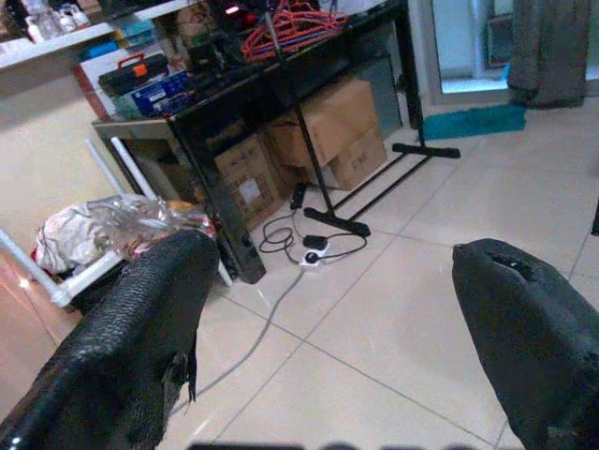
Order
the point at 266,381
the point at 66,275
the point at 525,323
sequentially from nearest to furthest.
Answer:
the point at 525,323, the point at 266,381, the point at 66,275

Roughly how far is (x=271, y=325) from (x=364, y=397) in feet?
1.307

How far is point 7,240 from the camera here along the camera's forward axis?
4.113 feet

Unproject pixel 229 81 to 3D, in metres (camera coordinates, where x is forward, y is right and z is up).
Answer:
(1.265, -0.257, 0.477)

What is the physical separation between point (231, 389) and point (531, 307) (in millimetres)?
1148

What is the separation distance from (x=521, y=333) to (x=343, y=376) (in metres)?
1.026

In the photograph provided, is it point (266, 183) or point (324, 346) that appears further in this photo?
point (266, 183)

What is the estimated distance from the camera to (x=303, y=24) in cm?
126.0

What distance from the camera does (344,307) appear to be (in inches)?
47.52

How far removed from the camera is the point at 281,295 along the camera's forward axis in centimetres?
133.9

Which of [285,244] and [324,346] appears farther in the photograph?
[285,244]

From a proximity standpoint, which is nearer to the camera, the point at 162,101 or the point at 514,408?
the point at 514,408

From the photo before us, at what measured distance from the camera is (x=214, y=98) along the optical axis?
1.191 metres

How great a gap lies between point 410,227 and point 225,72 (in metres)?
0.881

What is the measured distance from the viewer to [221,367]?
1.168 meters

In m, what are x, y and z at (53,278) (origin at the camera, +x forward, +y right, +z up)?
(1.391, -0.934, -0.199)

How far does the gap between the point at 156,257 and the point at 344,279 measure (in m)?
1.256

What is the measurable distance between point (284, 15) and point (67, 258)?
3.729 feet

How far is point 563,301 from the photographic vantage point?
0.223ft

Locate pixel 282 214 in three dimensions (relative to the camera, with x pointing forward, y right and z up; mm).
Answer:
(1775, -114, 49)

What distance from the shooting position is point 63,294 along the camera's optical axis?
1316mm

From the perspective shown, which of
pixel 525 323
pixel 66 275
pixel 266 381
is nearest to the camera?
pixel 525 323

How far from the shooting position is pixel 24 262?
1.272 m
